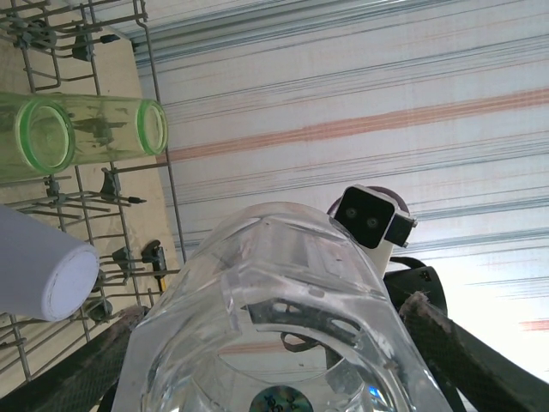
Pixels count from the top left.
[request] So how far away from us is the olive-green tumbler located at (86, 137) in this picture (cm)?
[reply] 34.2 cm.
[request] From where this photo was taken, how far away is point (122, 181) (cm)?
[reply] 60.6 cm.
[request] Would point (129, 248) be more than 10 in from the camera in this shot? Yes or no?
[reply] Yes.
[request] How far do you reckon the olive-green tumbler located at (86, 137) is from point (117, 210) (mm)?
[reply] 257 mm.
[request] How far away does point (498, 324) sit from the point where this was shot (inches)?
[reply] 31.5 in.
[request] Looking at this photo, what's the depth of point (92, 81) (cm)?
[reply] 55.2 cm.
